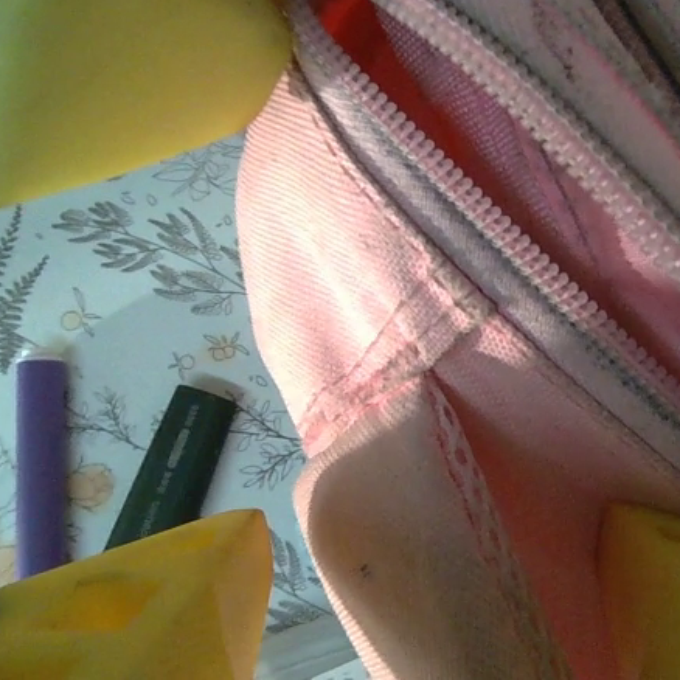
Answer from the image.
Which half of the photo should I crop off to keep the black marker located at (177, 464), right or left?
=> Right
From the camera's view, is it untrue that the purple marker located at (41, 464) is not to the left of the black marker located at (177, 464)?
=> Yes
